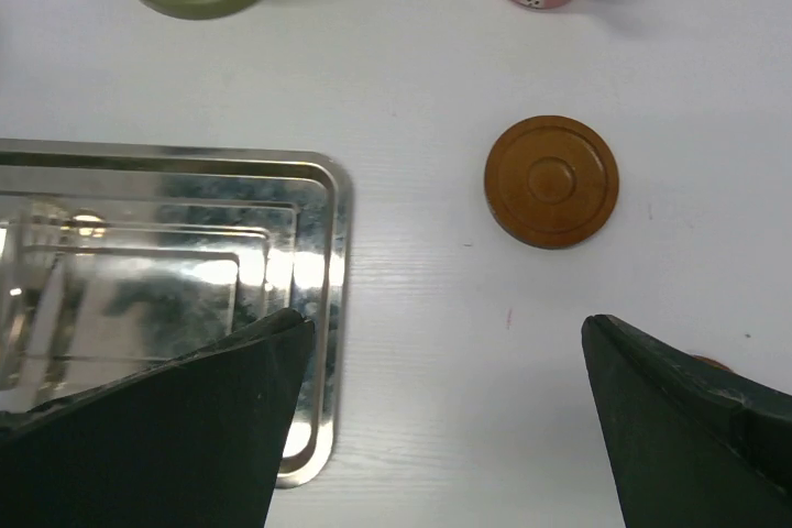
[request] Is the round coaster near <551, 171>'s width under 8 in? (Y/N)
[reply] Y.
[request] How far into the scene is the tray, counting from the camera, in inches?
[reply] 14.9 in from the camera.
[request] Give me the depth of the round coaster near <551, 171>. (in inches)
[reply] Its depth is about 15.2 in.
